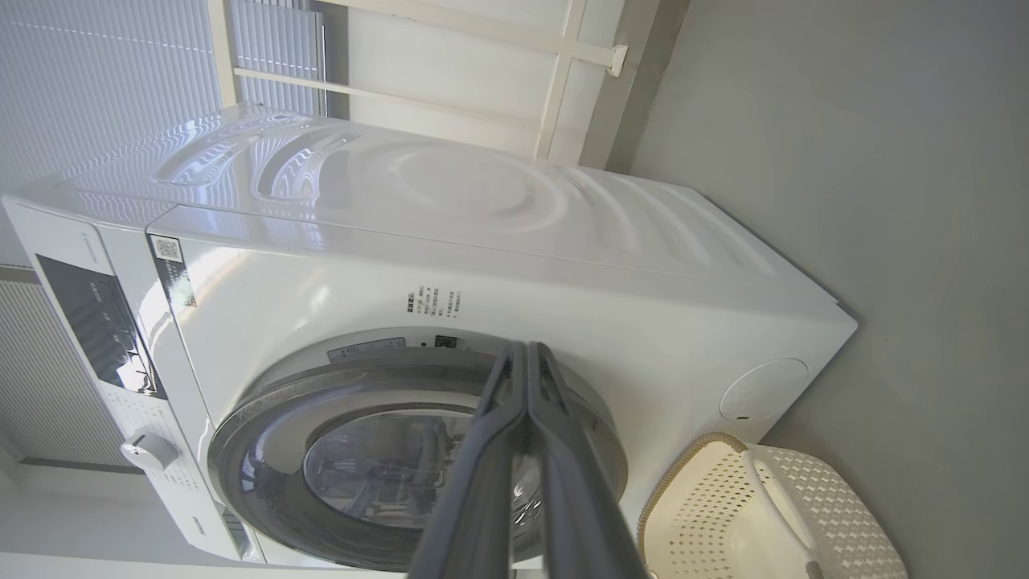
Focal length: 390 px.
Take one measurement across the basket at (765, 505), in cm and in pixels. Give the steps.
Actual size ≈ 24.1 cm
Edges: (645, 505), (864, 505)
Size in the image = 864 - 645 = 219 px
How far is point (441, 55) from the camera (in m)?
0.94
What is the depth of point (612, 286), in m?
0.35
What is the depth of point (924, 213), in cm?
36.0
